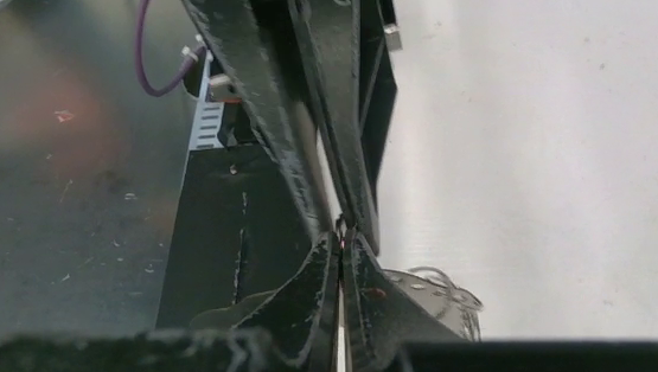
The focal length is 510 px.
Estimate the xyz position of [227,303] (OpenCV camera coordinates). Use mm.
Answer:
(-84, 97, 425)

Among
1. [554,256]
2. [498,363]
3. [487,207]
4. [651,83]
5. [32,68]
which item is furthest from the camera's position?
[32,68]

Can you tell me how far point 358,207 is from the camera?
0.15m

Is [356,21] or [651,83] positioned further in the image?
[651,83]

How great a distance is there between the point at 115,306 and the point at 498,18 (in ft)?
1.50

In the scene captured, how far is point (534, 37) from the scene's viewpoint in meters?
0.50

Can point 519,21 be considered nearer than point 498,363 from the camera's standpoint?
No

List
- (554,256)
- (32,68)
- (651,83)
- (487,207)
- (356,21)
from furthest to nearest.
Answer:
(32,68) → (651,83) → (487,207) → (554,256) → (356,21)

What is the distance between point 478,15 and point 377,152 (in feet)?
1.32

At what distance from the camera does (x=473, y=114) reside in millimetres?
468

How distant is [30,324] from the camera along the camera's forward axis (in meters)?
0.45

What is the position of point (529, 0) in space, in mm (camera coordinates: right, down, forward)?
(209, -193, 522)

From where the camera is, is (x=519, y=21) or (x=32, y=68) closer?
(x=519, y=21)

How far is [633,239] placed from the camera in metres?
0.39

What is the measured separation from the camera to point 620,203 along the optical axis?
405 mm

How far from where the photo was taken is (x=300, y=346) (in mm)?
71

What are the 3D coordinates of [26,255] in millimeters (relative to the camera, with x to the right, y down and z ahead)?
(-279, 64, 480)

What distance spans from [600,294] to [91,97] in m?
0.53

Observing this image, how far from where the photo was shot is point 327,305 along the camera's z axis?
0.09 meters

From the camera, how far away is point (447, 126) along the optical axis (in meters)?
0.47

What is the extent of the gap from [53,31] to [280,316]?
2.167ft

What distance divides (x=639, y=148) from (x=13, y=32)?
2.302 feet

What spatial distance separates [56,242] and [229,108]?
20.5 cm
